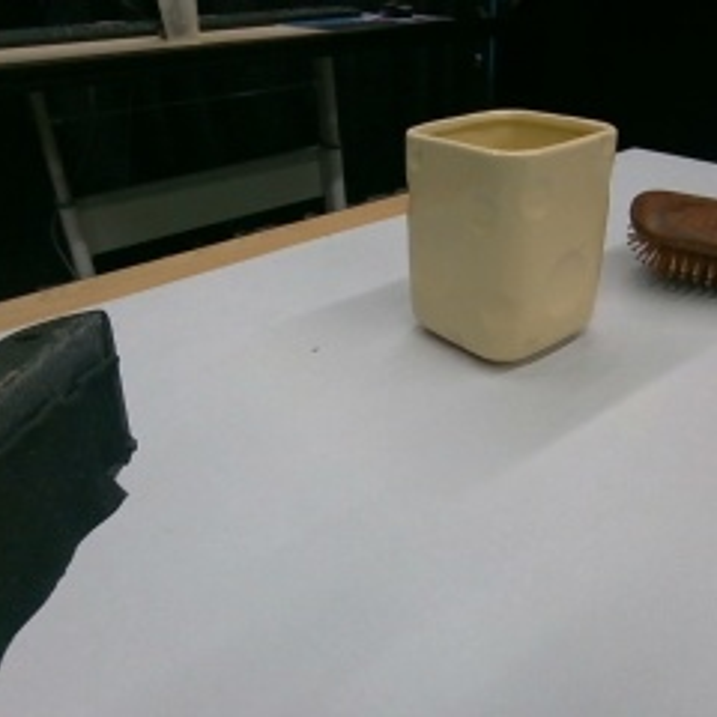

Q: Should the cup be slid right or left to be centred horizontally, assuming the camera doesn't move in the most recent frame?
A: Left
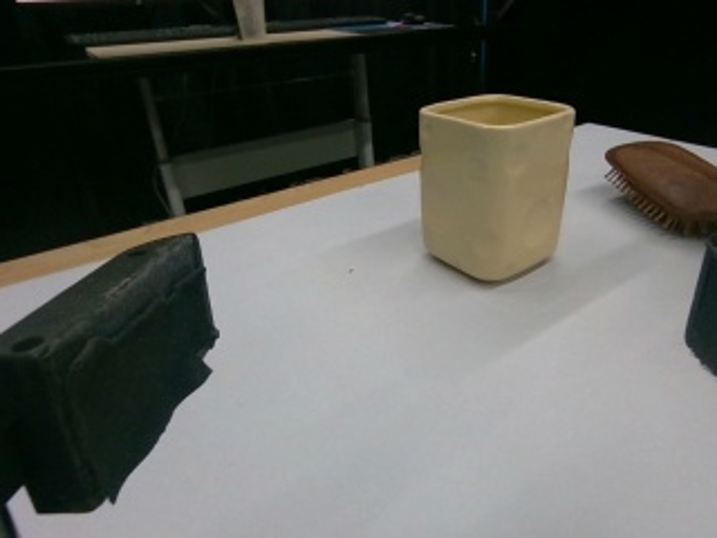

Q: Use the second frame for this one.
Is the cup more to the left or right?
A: Right
